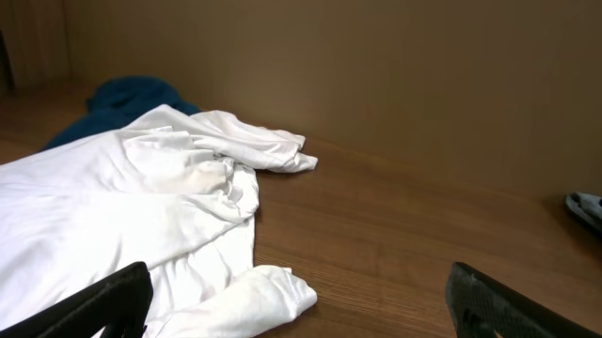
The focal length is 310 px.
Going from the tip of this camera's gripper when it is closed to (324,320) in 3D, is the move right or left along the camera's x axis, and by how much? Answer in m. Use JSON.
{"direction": "right", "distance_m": 0.022}

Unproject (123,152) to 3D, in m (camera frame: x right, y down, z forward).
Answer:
(-0.218, -0.021, 0.372)

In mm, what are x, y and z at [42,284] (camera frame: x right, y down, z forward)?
(-196, 87, 229)

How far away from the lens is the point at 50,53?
59.1 centimetres

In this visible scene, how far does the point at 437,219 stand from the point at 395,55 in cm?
28.5

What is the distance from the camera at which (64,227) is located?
10.63 inches

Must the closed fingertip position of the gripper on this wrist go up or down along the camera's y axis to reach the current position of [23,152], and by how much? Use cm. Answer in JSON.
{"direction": "up", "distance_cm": 5.5}

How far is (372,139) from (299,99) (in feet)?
0.544

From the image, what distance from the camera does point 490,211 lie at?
1.750 feet

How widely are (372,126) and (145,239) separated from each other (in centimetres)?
45.1

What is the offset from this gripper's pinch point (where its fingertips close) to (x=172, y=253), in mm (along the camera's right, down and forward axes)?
(-119, 44, 187)

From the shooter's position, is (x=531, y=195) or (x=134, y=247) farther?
(x=531, y=195)

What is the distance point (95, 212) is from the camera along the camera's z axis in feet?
0.960

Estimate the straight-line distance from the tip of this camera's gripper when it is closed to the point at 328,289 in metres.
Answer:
0.232

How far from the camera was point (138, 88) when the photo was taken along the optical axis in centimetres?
54.5

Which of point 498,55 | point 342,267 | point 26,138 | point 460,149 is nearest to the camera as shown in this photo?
point 342,267

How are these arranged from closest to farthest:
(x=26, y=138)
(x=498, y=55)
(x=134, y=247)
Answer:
(x=134, y=247)
(x=26, y=138)
(x=498, y=55)

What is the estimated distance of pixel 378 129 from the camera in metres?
0.599

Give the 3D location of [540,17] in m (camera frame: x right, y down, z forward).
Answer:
(0.367, -0.234, 0.464)

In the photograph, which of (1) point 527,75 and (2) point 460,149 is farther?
(2) point 460,149

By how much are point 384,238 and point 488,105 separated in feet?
1.111

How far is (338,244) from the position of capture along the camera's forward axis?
0.369 meters

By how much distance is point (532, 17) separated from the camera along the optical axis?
46.6 centimetres

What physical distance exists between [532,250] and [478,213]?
9.1 centimetres

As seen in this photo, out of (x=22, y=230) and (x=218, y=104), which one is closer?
(x=22, y=230)

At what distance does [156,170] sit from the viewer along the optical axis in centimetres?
36.5

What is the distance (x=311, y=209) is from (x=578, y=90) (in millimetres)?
497
